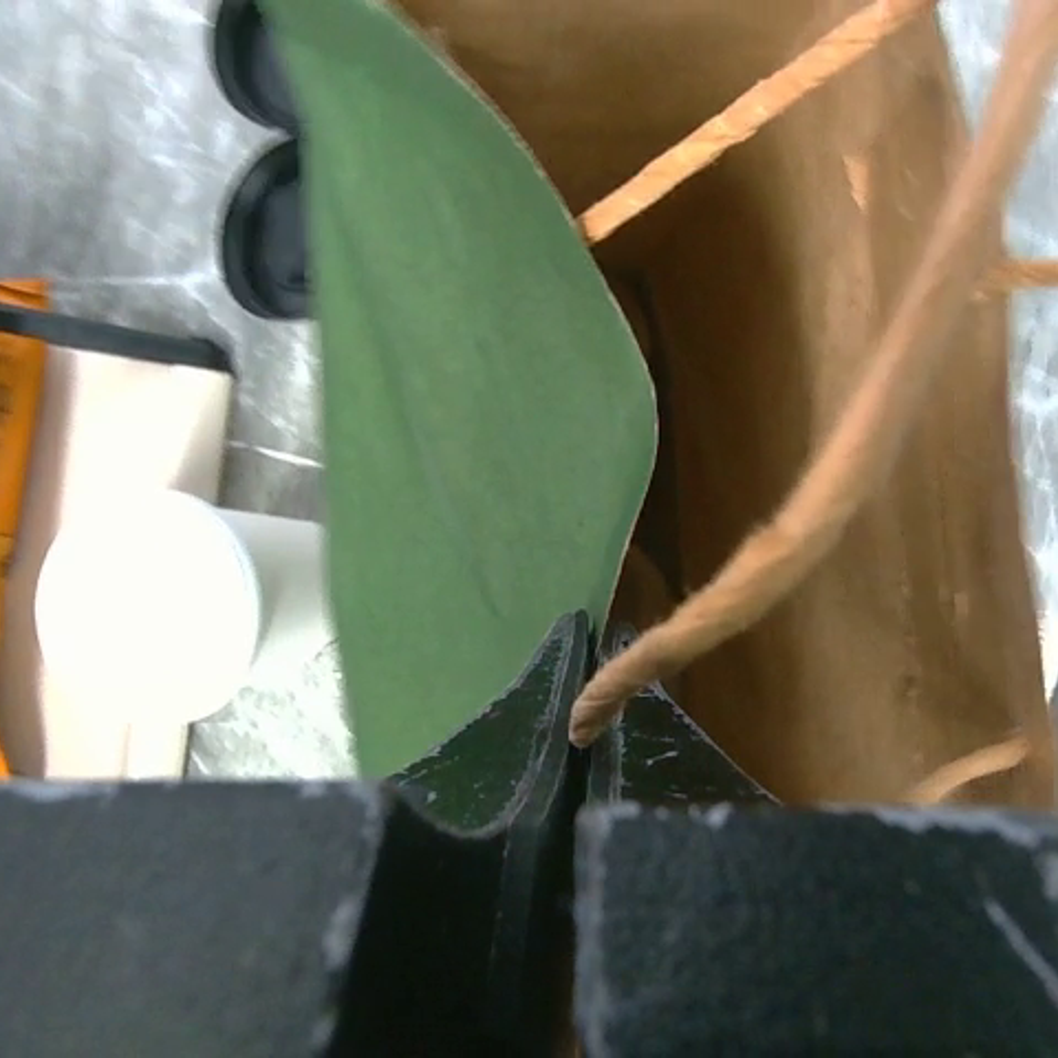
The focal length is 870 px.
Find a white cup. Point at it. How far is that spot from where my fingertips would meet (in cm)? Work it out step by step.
Where the fingertips would meet: pixel (601, 637), depth ≈ 14.9 cm
White cup: pixel (177, 600), depth ≈ 31.5 cm
Ahead = object depth - fingertip depth = 31.5 - 14.9 = 16.6 cm
Right of the fingertips ≈ -16.3 cm
Down from the fingertips ≈ 0.7 cm
Total distance = sqrt(ahead^2 + right^2 + down^2) = sqrt(16.6^2 + (-16.3)^2 + 0.7^2) = 23.3 cm
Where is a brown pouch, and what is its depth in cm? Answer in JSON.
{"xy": [587, 87], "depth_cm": 18.9}
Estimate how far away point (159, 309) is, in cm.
45.9
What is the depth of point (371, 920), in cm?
3.4
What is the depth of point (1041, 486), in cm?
34.7
